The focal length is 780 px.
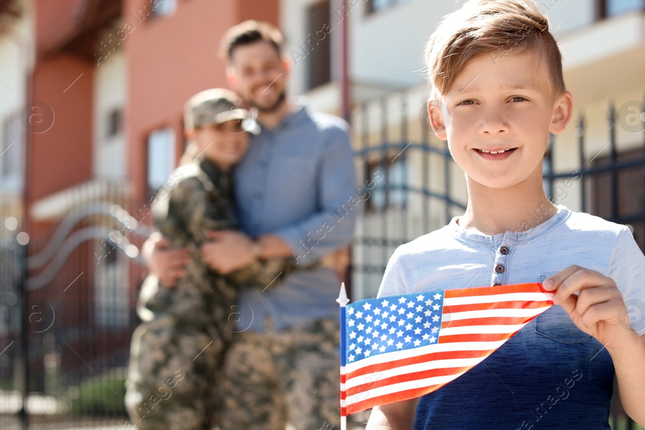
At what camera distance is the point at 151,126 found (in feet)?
53.7

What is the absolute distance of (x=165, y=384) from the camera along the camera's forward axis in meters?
3.29

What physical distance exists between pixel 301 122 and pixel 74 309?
4.86 m

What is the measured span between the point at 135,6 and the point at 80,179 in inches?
276

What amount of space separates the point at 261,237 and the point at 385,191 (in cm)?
178

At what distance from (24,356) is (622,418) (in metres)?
5.24

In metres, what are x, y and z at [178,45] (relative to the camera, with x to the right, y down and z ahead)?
(-2.79, -3.28, 15.24)

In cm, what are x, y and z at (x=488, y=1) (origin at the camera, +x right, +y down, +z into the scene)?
(35, -45, 167)

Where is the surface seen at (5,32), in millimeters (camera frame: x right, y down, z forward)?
(-8997, -5195, 22449)

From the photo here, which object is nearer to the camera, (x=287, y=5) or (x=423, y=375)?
(x=423, y=375)

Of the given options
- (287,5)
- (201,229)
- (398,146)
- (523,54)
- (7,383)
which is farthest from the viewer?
(287,5)

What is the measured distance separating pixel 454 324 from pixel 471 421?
0.63ft

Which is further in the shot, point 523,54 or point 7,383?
point 7,383

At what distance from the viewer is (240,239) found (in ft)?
10.7

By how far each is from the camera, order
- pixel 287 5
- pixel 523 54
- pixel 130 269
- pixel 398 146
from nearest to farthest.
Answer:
1. pixel 523 54
2. pixel 398 146
3. pixel 130 269
4. pixel 287 5

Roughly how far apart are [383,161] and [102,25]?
1626 centimetres

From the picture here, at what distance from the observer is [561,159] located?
10.1 m

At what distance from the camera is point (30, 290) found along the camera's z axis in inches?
293

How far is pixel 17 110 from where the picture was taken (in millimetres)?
22518

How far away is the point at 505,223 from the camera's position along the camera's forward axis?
1.65 m

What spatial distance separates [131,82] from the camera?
55.5 feet

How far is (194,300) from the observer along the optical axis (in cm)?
340
